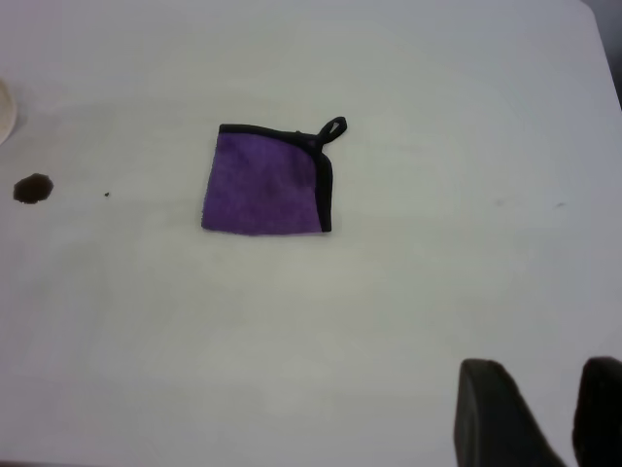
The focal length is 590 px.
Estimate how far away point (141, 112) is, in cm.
61.4
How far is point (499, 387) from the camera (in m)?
0.11
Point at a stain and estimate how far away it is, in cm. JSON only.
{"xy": [32, 188], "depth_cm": 56.2}
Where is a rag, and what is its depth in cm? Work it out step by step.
Location: (264, 182)
Edge pixels: (209, 176), (332, 176)
Size in pixels = 332 - 209 = 123 px
Actual size: about 11.7 cm
Distance from the camera = focal length * actual size / size in pixels = 590 * 11.7 / 123 = 56.1 cm
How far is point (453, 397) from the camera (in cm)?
46.6
